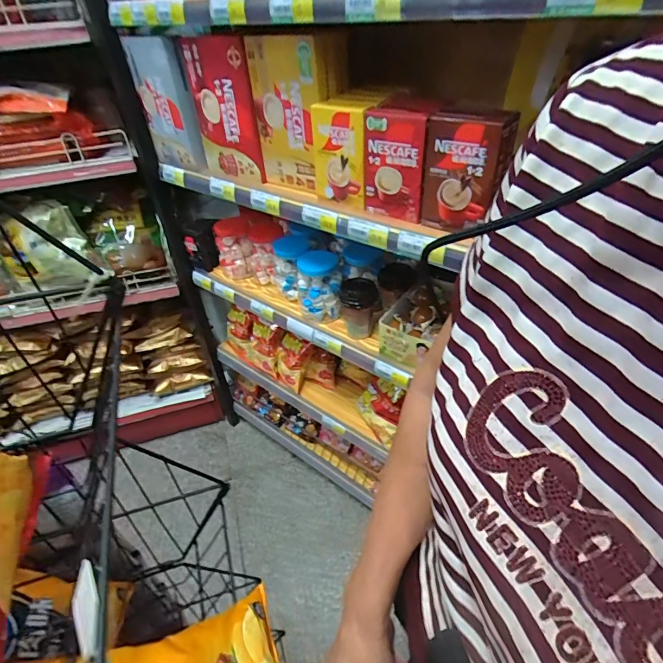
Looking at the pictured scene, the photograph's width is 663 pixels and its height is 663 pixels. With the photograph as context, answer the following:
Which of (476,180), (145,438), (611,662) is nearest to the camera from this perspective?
(611,662)

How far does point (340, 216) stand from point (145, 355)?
1047 mm

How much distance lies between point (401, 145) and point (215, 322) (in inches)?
50.82

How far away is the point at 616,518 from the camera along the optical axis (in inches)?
7.02

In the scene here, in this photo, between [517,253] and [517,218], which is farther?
[517,253]

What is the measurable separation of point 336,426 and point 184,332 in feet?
2.25

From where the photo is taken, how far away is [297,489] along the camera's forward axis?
4.508 ft

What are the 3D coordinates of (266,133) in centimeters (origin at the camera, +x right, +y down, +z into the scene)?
(-12.1, -36.9, 77.2)

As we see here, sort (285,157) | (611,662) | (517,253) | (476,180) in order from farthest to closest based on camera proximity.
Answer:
(285,157) → (476,180) → (517,253) → (611,662)

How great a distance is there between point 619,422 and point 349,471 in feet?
3.80

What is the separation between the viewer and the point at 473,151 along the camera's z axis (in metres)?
0.55

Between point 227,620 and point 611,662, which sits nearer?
point 611,662

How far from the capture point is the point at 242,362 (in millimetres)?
1329

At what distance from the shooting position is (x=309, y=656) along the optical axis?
1.03 meters

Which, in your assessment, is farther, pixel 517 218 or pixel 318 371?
pixel 318 371

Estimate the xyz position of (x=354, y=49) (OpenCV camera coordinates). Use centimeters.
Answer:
(3.7, -46.4, 68.0)

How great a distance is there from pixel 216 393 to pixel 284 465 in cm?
36.2

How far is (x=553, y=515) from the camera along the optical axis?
0.659 ft

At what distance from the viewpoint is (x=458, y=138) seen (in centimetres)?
55.0

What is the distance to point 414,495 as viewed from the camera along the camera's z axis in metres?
0.38

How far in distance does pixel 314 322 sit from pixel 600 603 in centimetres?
83.7

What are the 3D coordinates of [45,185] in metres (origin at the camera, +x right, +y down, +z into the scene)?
(-0.804, -0.412, 1.166)

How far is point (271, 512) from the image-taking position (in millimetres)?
1328
